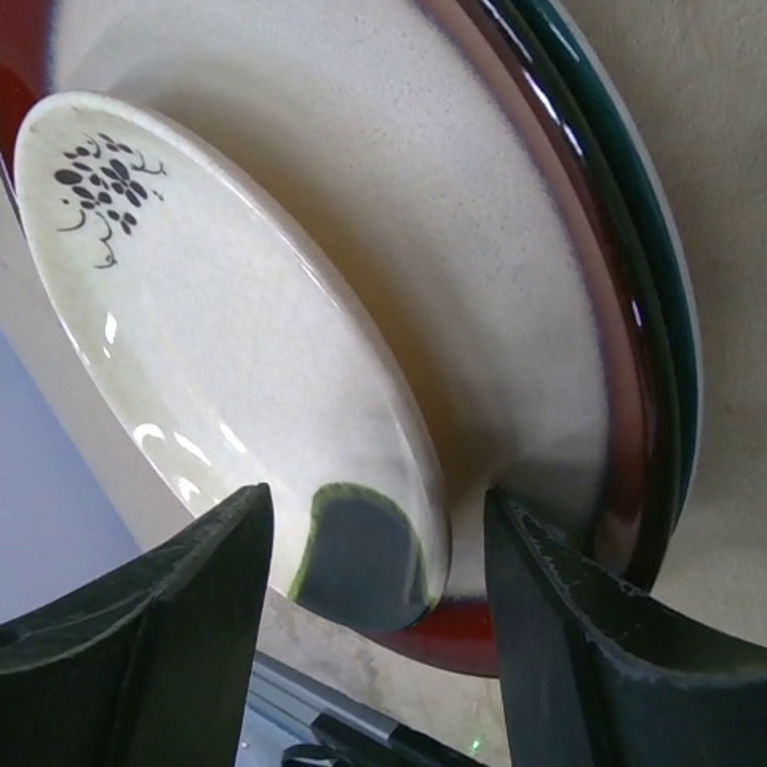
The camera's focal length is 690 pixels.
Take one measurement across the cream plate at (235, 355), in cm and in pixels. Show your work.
Real size ~ 14.2 cm
Opposite edges: (49, 97), (420, 613)
Size in pixels = sqrt((420 - 49)**2 + (613 - 97)**2) = 636 px
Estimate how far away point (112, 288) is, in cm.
19.4
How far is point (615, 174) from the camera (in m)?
0.091
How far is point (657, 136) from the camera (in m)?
0.114
